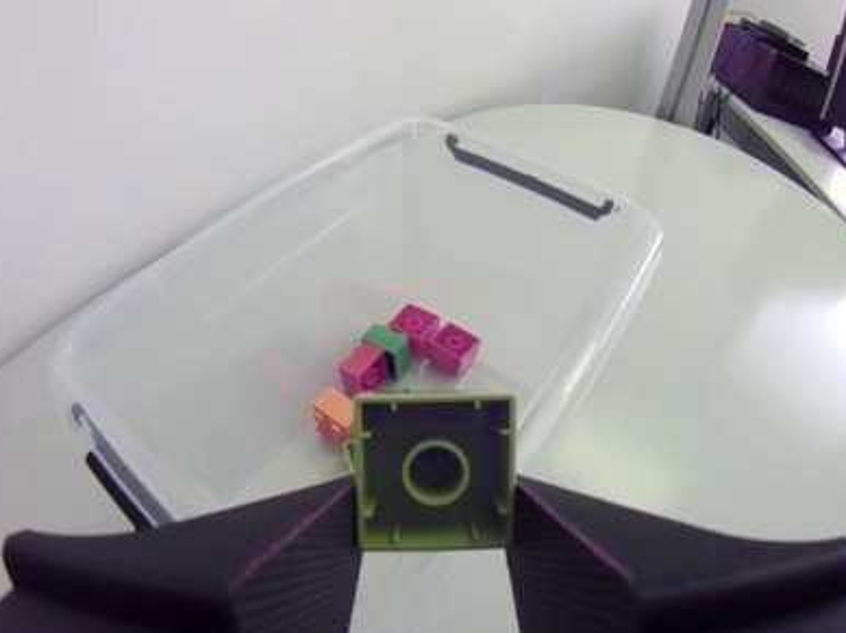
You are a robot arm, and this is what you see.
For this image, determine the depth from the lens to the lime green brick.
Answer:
10cm from the camera.
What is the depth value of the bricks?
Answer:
37cm or so.
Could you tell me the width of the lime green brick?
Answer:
roughly 3cm
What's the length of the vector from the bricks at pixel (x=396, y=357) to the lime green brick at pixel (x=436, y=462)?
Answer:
My estimate is 27cm.
